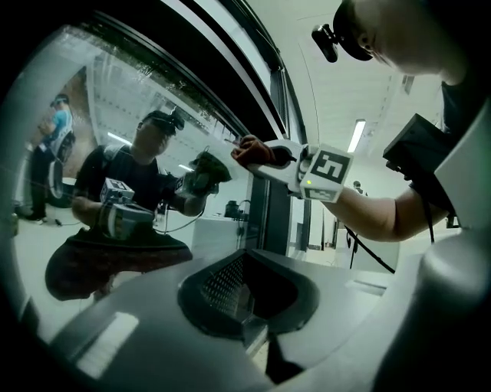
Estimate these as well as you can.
Judging by the image, how wide do you think the cloth is?
0.071 metres
Tell me the distance from the camera to the cloth.
0.216 metres from the camera.
